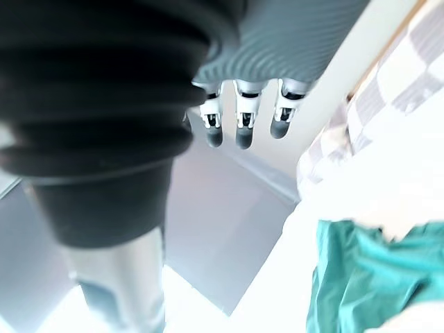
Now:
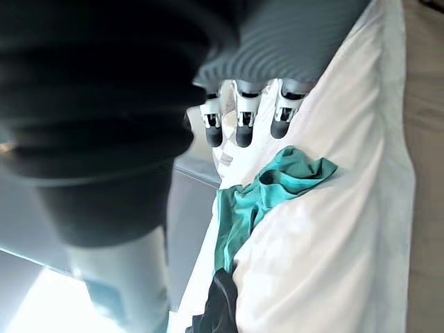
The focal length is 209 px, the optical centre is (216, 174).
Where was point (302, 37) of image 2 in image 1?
on the gripper
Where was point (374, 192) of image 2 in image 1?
out of view
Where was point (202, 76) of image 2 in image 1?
on the gripper
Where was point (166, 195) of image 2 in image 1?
on the gripper
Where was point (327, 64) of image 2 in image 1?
on the gripper
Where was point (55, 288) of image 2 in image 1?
hidden
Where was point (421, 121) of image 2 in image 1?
out of view
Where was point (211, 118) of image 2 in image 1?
on the gripper
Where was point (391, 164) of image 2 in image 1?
out of view
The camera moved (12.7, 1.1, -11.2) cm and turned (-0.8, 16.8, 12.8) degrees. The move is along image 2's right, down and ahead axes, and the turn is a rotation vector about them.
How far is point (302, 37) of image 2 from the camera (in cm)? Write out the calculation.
In image 1: it moves with the camera, so can't triangulate
Estimated depth: about 6.7 cm
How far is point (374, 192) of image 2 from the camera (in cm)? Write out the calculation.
In image 1: out of view, so can't triangulate
Estimated depth: about 21.9 cm
